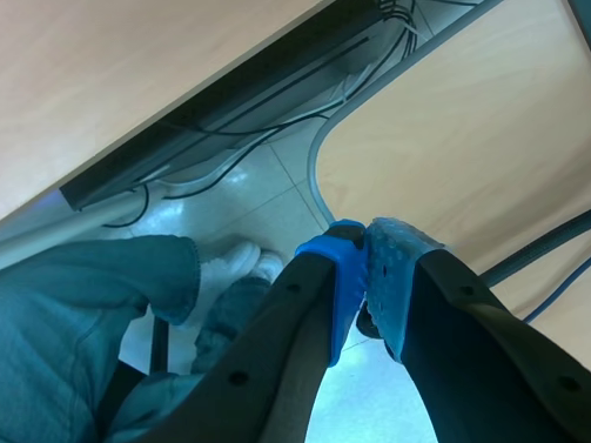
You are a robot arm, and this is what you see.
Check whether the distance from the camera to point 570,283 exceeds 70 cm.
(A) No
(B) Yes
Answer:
(A) No
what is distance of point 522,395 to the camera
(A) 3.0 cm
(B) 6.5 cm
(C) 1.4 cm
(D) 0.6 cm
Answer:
(B) 6.5 cm
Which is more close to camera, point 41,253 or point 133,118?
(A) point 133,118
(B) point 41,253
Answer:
(A) point 133,118
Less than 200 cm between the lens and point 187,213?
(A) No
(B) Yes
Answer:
(B) Yes
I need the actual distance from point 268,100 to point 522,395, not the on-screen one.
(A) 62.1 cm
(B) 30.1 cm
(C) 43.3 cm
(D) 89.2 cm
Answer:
(A) 62.1 cm
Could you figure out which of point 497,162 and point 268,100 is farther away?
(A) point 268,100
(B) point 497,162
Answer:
(A) point 268,100
